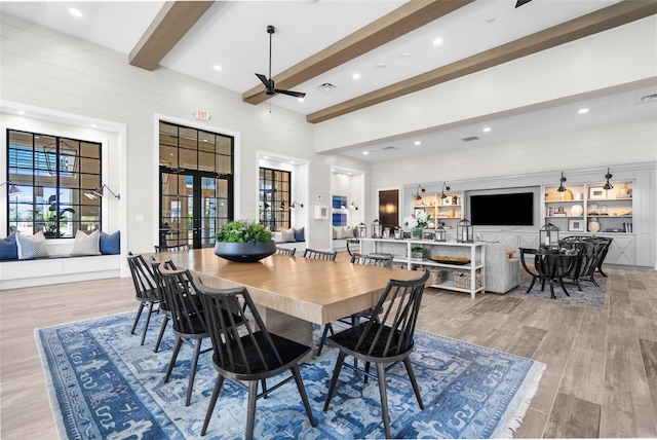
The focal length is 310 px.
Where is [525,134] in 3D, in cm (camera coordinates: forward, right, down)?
(801, 514, -224)

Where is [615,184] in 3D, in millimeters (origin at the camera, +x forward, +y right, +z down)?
(7414, 6947, -858)

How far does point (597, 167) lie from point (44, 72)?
1122cm

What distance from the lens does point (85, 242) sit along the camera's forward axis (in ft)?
18.5

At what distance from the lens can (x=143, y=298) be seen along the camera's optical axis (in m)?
2.86

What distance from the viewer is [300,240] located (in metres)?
8.84

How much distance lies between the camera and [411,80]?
6.00m

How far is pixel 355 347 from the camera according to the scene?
1.71 m

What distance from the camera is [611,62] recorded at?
13.8 feet

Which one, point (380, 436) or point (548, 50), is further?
point (548, 50)

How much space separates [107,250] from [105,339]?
354cm

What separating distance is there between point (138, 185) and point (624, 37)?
784cm

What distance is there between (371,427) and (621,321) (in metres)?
3.57

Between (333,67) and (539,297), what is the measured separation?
5.00 meters

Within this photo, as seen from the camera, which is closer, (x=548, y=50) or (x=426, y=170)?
(x=548, y=50)

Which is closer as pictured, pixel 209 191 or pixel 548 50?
pixel 548 50

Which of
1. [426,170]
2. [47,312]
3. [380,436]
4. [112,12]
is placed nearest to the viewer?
[380,436]

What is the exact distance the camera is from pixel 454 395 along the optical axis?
2008 mm

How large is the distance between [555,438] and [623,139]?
8.44m

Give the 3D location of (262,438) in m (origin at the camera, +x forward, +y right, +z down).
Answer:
(1.61, -0.35, 1.14)

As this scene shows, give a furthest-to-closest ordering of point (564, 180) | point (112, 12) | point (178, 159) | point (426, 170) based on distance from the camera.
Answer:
1. point (426, 170)
2. point (564, 180)
3. point (178, 159)
4. point (112, 12)

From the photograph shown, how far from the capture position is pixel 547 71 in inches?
185

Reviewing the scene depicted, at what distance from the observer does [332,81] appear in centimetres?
627
